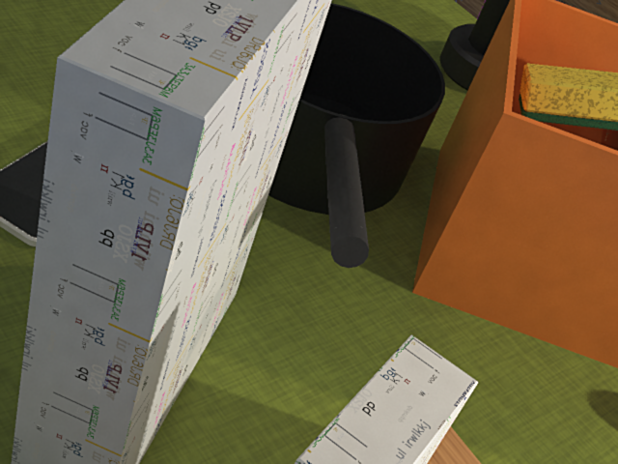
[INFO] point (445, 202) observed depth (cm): 69.8
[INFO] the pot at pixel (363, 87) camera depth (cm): 83.7
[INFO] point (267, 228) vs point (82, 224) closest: point (82, 224)
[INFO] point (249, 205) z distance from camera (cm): 52.2
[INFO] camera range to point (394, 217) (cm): 75.9
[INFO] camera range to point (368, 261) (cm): 71.1
